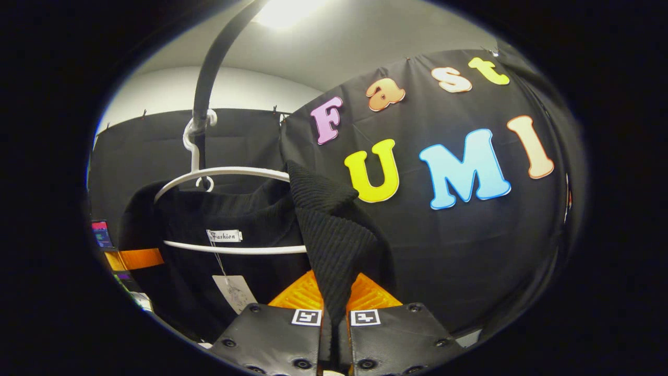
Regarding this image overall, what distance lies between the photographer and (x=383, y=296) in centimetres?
8.5

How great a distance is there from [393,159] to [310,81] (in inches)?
122.33

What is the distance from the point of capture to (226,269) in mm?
164

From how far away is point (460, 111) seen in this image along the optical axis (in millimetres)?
485

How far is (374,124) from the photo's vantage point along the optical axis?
77.7 centimetres

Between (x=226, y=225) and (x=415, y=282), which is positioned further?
(x=415, y=282)

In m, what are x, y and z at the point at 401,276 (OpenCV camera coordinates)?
(0.298, 0.430, 0.616)

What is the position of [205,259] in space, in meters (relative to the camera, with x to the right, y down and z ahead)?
(-0.175, 0.103, 0.156)

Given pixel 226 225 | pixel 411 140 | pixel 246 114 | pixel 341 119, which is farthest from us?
pixel 246 114

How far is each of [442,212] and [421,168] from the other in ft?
0.72

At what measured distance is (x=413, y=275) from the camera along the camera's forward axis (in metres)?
0.58

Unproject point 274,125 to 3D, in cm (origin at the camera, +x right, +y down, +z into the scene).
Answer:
(-57.6, -72.3, 140.6)

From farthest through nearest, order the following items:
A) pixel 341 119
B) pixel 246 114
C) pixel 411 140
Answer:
pixel 246 114, pixel 341 119, pixel 411 140

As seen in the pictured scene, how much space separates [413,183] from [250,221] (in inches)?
24.74

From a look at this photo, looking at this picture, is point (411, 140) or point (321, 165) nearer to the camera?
point (411, 140)

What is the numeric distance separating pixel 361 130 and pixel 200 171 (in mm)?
820

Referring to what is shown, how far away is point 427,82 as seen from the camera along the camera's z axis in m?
0.57

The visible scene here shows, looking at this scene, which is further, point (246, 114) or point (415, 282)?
point (246, 114)

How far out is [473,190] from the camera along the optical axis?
0.46 meters

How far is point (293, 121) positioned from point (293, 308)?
4.555ft

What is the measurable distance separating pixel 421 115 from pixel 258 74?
10.278ft

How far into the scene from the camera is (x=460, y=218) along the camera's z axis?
1.614ft

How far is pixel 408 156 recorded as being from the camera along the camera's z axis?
65.8 cm
